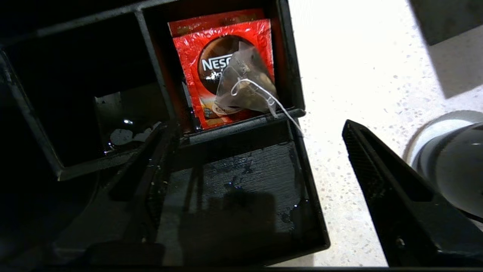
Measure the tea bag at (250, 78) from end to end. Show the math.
Physical size: about 4.0 cm
Edge pixels: (246, 108), (255, 48)
Size in the image = sqrt((255 - 246)^2 + (108 - 48)^2) = 61 px
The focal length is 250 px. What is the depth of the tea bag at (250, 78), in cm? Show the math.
Distance = focal length * physical size / size in the image = 250 * 4.0 / 61 = 16.4 cm
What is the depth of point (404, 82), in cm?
22.9
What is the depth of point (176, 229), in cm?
21.8
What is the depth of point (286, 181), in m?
0.22
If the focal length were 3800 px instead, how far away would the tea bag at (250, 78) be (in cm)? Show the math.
Distance = focal length * physical size / size in the image = 3800 * 4.0 / 61 = 249.2 cm
